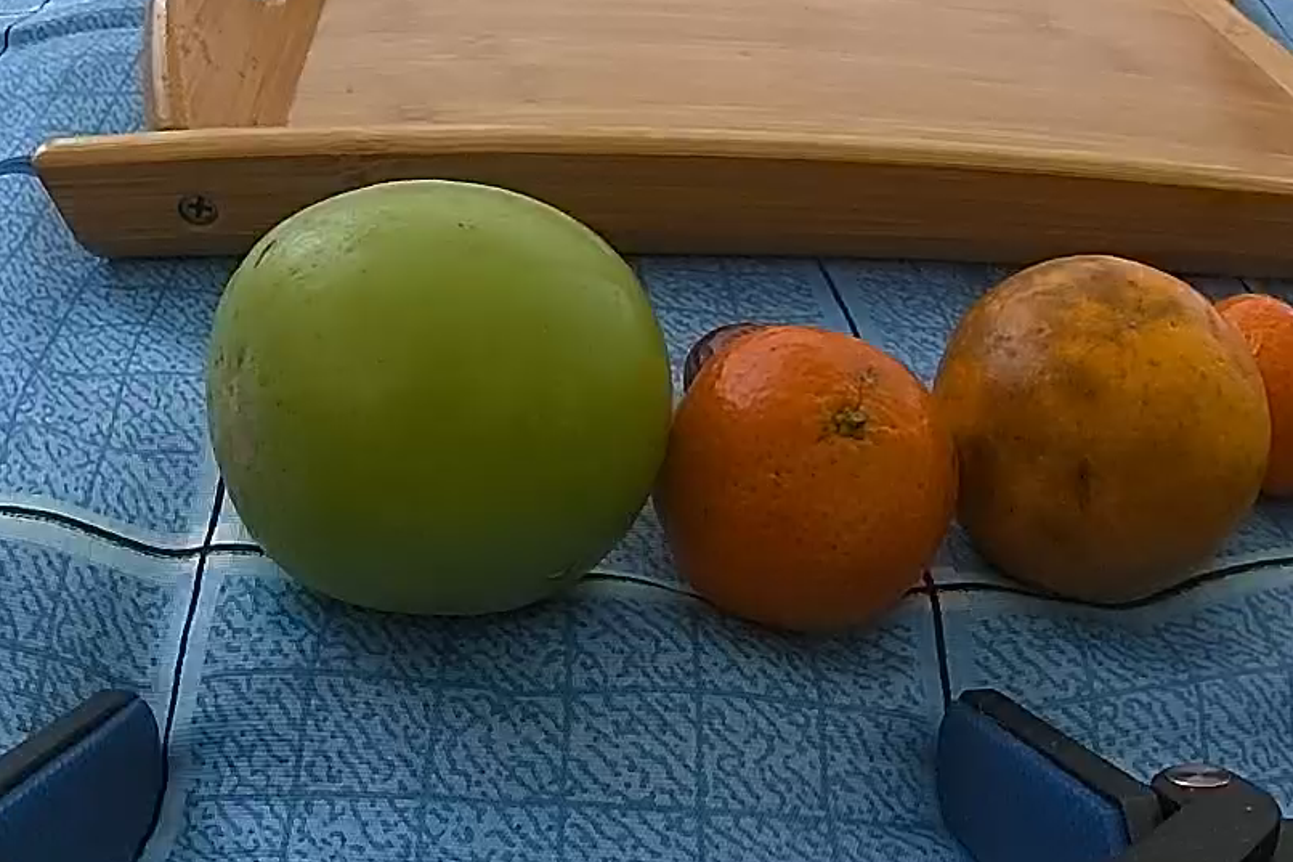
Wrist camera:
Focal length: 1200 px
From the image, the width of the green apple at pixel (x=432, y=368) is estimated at 59 mm.
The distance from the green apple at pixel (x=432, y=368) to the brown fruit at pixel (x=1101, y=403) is 91 mm.
